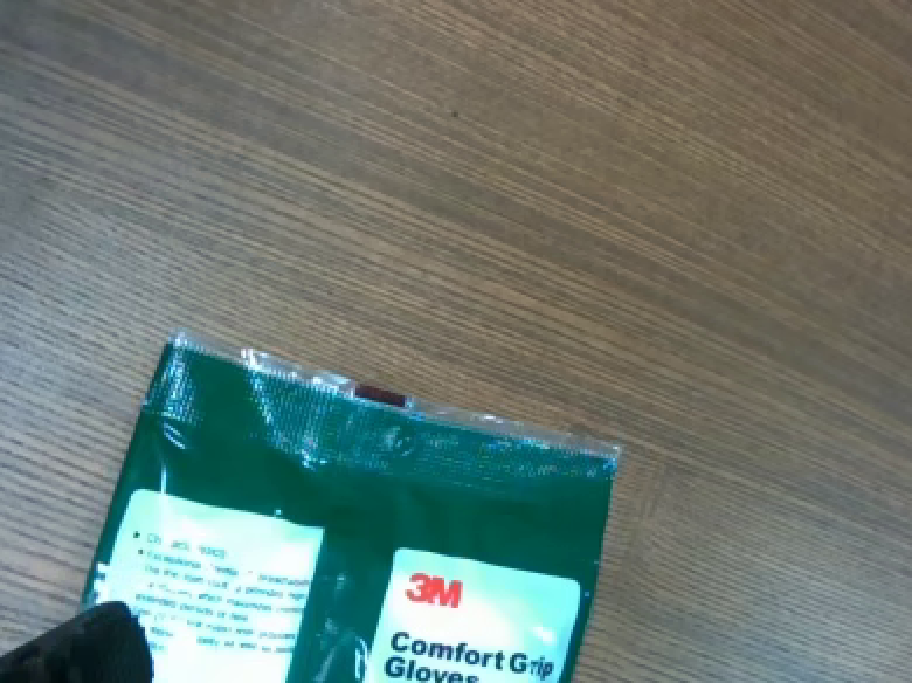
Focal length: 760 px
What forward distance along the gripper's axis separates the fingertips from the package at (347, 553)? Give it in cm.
9.7 cm.

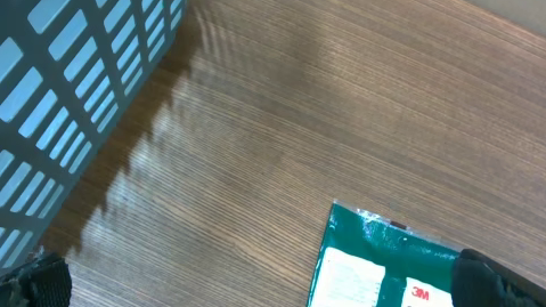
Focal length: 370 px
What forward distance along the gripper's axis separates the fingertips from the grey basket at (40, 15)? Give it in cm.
9.4 cm.

